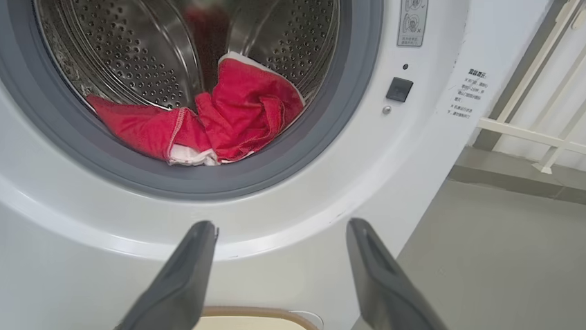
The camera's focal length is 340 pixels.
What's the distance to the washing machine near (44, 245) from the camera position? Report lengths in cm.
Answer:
around 33.3 centimeters
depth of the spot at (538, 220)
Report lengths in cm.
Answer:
around 134.9 centimeters
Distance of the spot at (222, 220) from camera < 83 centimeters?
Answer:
yes
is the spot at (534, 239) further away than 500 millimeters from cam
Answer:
yes
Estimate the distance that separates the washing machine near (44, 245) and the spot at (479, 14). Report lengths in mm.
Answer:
around 470 millimeters
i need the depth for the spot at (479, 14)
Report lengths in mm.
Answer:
around 298 millimeters
